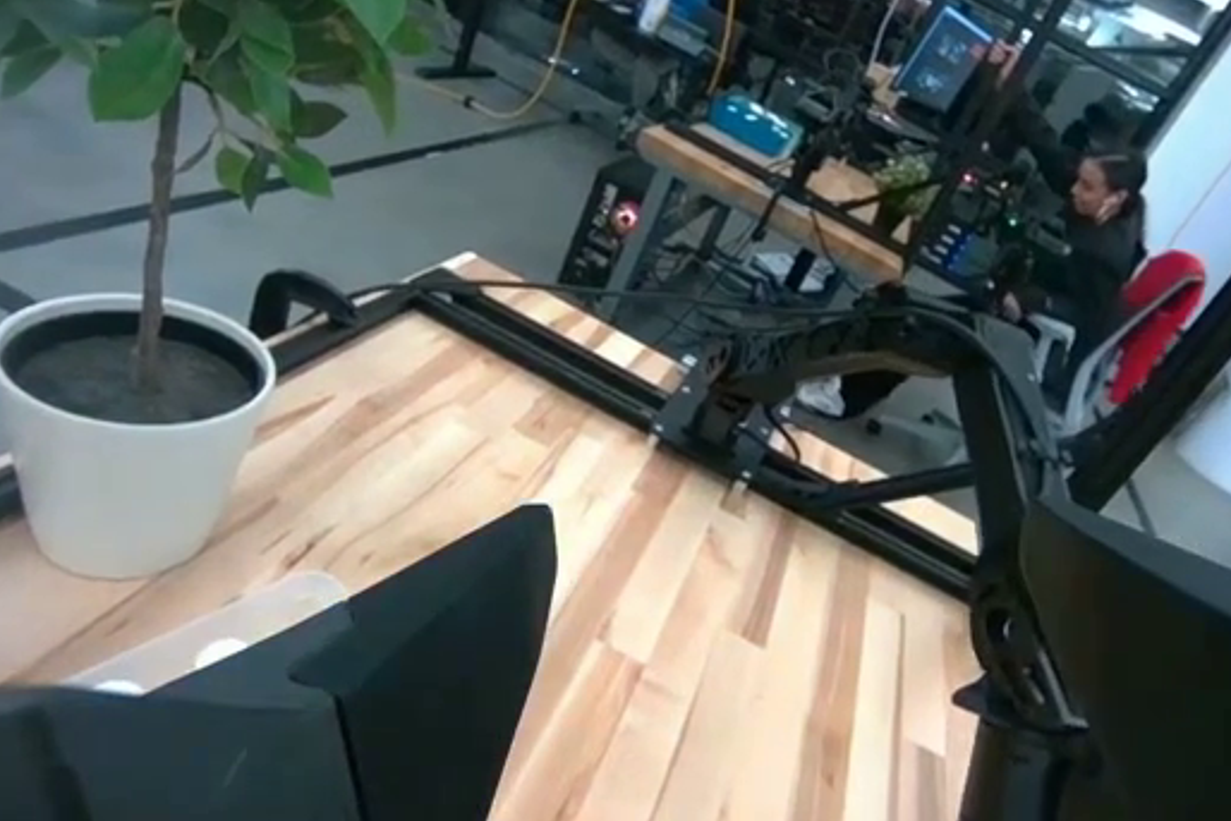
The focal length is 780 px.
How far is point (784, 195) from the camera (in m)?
2.116
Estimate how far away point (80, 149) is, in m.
2.411
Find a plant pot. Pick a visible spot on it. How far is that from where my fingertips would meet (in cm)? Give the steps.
Where the fingertips would meet: pixel (786, 535), depth: about 11.0 cm
Plant pot: pixel (128, 475), depth: about 42.2 cm
Forward = object depth - fingertip depth = 42.2 - 11.0 = 31.2 cm
Right of the fingertips: about -33.2 cm
Down from the fingertips: about 2.2 cm
Straight-line distance = sqrt(forward^2 + right^2 + down^2) = sqrt(31.2^2 + (-33.2)^2 + 2.2^2) = 45.6 cm
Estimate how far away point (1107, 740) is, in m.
0.087
